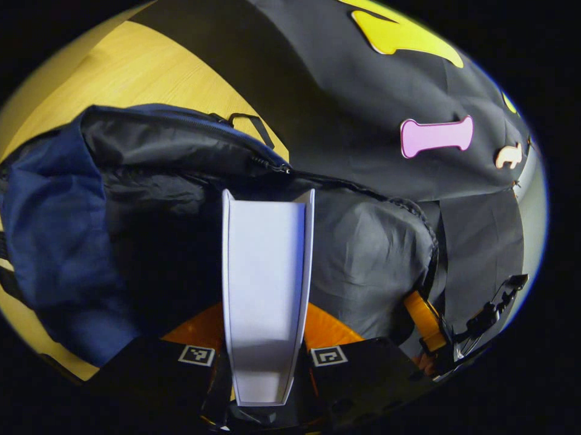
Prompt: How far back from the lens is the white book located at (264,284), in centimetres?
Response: 8.2 cm.

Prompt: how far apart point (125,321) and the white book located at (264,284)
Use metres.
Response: 0.139 m.

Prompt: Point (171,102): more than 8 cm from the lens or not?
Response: Yes.

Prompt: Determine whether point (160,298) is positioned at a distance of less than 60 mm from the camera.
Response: No.

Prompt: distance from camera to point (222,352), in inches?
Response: 2.6 in.

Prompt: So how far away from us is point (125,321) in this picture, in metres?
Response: 0.091 m.

